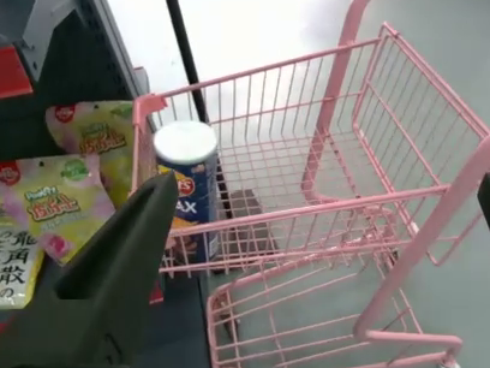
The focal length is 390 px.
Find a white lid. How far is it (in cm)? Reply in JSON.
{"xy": [184, 138], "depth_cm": 43.3}
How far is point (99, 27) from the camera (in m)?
0.64
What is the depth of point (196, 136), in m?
0.44
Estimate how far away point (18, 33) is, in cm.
36.1
